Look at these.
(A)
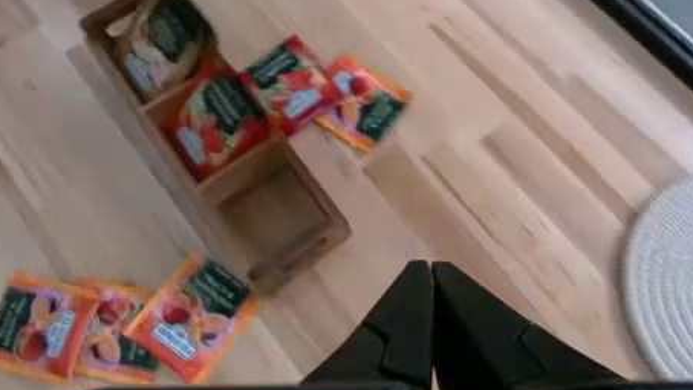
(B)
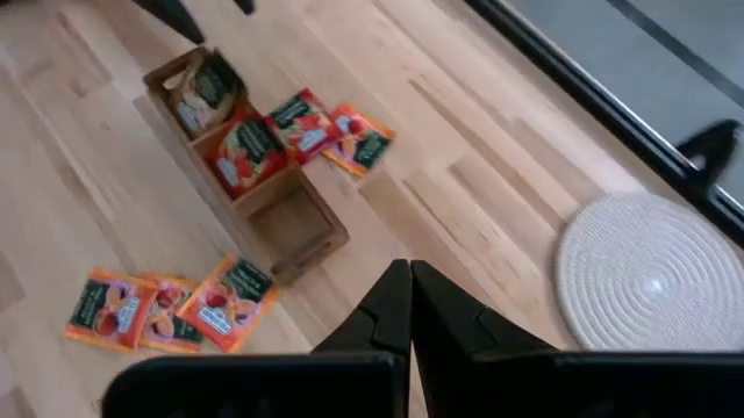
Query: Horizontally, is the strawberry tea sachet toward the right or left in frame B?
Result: Left
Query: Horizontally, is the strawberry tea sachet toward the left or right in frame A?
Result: Left
